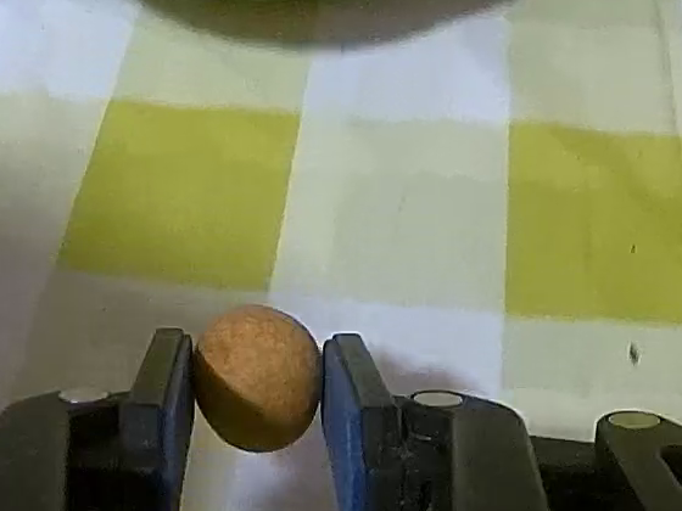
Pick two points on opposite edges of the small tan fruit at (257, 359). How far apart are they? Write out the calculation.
Physical span ≈ 2.3 cm
Opposite edges: (257, 305), (257, 453)
Span in pixels = 453 - 305 = 148 px
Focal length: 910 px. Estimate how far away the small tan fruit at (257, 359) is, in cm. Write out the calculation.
Depth = focal length * physical span / span in pixels = 910 * 2.3 / 148 = 14.1 cm
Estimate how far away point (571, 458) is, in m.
0.089
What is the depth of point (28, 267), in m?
0.225
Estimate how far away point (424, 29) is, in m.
0.258
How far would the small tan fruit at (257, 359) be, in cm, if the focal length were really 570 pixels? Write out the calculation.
Depth = focal length * physical span / span in pixels = 570 * 2.3 / 148 = 8.9 cm
